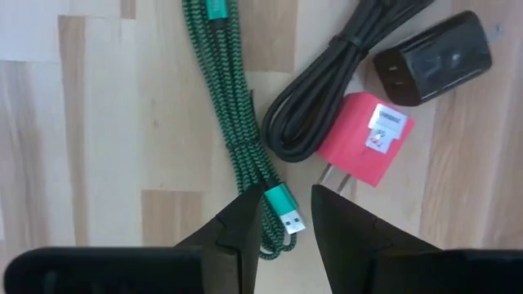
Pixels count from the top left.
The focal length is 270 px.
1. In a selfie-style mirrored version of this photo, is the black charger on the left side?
Yes
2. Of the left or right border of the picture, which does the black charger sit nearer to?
Right
